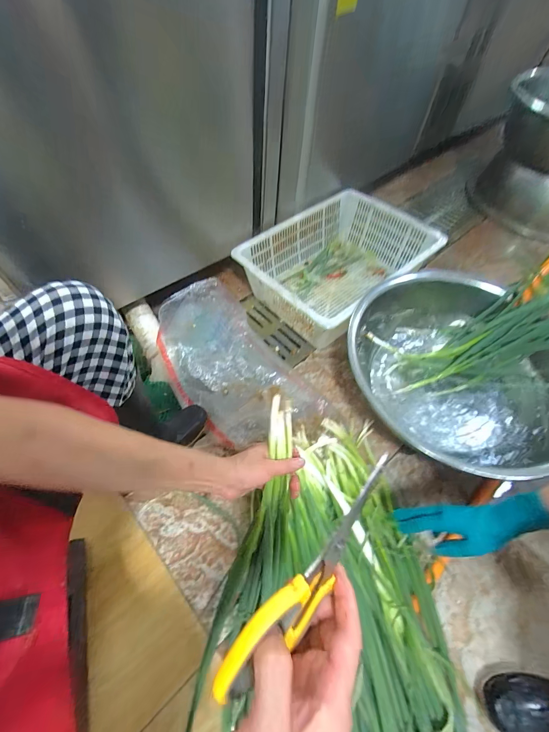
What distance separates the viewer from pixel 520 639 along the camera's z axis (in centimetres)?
63.5

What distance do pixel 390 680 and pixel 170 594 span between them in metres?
0.429

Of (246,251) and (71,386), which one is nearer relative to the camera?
(71,386)

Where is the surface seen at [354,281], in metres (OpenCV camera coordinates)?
(0.291, -0.306, 1.175)

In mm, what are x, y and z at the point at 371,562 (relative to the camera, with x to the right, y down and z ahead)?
(185, 376, 618)

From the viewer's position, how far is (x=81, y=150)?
1.022 m

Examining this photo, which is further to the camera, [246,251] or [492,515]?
[246,251]

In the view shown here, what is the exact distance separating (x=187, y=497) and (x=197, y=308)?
568 millimetres

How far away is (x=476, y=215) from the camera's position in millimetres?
1482

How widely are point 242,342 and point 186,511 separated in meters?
0.484

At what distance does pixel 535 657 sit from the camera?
61.7 cm

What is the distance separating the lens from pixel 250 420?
84.5 cm

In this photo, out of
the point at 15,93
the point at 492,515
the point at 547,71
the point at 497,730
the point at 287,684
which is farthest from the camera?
the point at 547,71

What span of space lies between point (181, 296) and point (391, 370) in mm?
685

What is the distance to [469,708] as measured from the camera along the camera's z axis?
0.583 meters

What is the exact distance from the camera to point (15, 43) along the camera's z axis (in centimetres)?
71.5

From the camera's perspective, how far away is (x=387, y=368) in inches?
36.06

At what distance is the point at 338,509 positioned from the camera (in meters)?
0.668

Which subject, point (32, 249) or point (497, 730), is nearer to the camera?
point (497, 730)

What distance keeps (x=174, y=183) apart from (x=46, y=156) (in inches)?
15.29

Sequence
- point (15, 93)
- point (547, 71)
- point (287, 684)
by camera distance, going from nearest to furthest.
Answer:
1. point (287, 684)
2. point (15, 93)
3. point (547, 71)

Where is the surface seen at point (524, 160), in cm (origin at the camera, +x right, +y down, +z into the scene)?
(104.1, -85.6, 134.4)

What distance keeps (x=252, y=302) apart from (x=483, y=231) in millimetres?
1157
